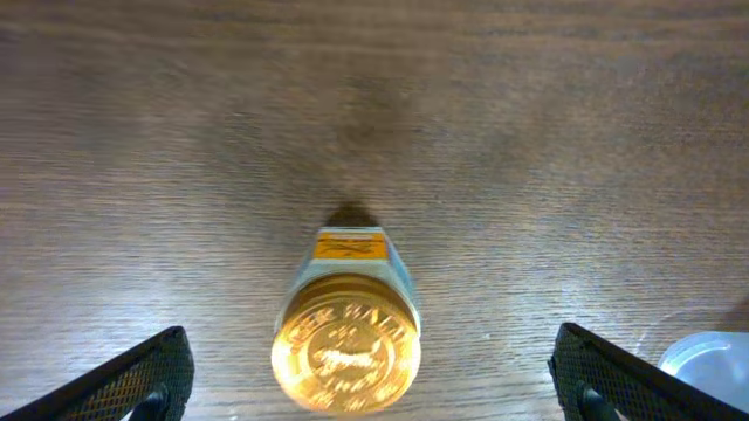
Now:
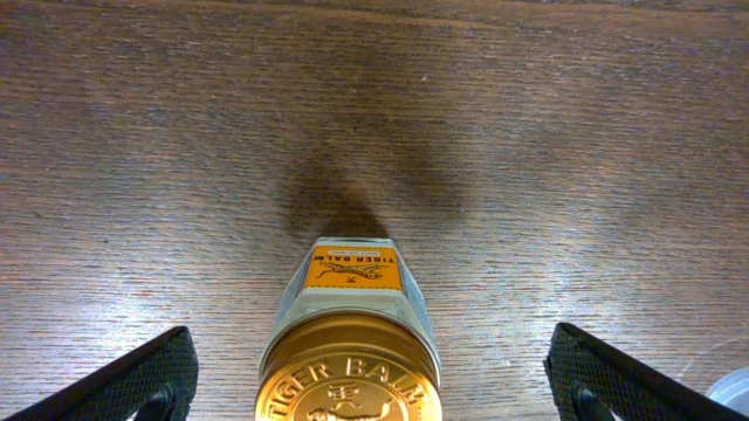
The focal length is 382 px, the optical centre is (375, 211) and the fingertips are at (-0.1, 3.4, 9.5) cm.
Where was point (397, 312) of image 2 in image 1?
[384, 277]
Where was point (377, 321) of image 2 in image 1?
[368, 279]
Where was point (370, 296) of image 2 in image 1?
[363, 264]
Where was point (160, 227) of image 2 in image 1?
[192, 222]
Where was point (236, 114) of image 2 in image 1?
[255, 127]
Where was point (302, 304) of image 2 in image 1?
[310, 270]
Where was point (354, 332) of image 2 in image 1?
[349, 285]
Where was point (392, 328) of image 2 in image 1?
[380, 284]
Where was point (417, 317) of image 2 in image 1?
[402, 284]
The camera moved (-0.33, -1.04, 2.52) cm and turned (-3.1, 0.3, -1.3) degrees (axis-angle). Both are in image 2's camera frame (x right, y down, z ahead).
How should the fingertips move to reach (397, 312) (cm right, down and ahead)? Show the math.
Match in image 1: (384, 277)
Lens distortion: small
With the camera's turn undone = (384, 277) rotated by (3.1, -0.3, 1.3) degrees = (381, 256)
Shift in y = 256 − 312 = -56 px
Pixels from centre = 256 − 211 = 45 px
Depth = (focal length × move down − pixels from centre × move ahead) ÷ shift = (382 × (-1.04) − 45 × 2.52) ÷ (-56) = (-397.28 − 113.4) ÷ (-56) = -510.68 ÷ (-56) = 9.1 cm
Right of the camera = (x − centre x) × depth ÷ focal length = (397 − 375) × 9.1 ÷ 382 = 0.5 cm
Down from the camera = (y − centre y) × depth ÷ focal length = (312 − 211) × 9.1 ÷ 382 = 2.4 cm
Offset = (right, down, depth) − fingertips = (0.5, 2.4, 9.1) − (-0.1, 3.4, 9.5) = (0.6, -1.0, -0.4) cm
Between the fingers? maybe
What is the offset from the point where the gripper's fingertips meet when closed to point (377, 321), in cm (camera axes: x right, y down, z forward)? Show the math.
Match in image 1: (368, 279)
Lens distortion: small
With the camera's turn undone = (368, 279) rotated by (3.1, -0.3, 1.3) degrees = (365, 258)
Shift in y = 258 − 321 = -63 px
Pixels from centre = 258 − 211 = 47 px
Depth = (focal length × move down − pixels from centre × move ahead) ÷ shift = (382 × (-1.04) − 47 × 2.52) ÷ (-63) = (-397.28 − 118.44) ÷ (-63) = -515.72 ÷ (-63) = 8.2 cm
Right of the camera = (x − centre x) × depth ÷ focal length = (377 − 375) × 8.2 ÷ 382 = 0.0 cm
Down from the camera = (y − centre y) × depth ÷ focal length = (321 − 211) × 8.2 ÷ 382 = 2.4 cm
Offset = (right, down, depth) − fingertips = (0.0, 2.4, 8.2) − (-0.1, 3.4, 9.5) = (0.1, -1.0, -1.3) cm
Between the fingers? maybe
